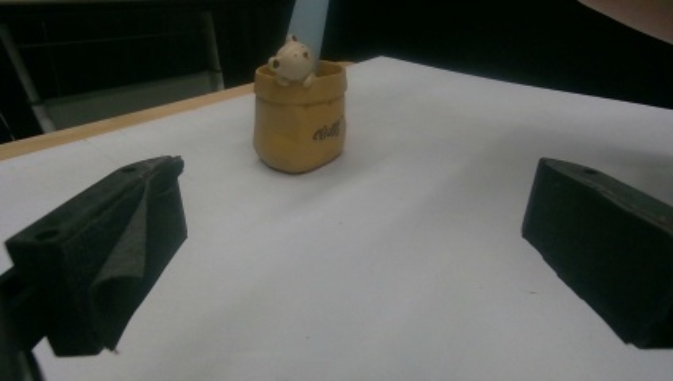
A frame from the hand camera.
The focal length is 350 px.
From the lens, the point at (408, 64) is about 637 mm away.
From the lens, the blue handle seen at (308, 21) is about 251 mm away.
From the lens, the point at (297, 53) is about 241 mm away.
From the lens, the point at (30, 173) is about 287 mm away.
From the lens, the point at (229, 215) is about 245 mm away.
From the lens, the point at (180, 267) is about 200 mm away.
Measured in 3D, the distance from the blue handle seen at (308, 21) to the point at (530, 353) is 247 mm.
